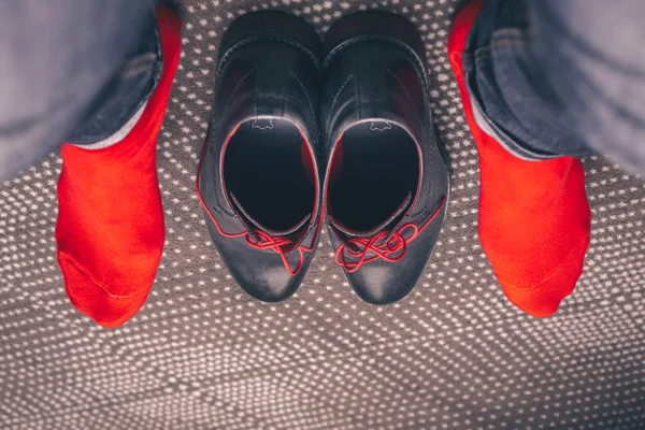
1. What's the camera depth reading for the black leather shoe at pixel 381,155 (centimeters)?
It's 65.6 centimetres away.
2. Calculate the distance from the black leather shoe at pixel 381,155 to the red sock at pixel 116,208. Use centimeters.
23.8 centimetres
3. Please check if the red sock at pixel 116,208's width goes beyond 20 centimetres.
No
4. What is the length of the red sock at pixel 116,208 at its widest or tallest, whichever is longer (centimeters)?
That's around 28.9 centimetres.
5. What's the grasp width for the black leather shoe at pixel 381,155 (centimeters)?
Probably around 9.9 centimetres.
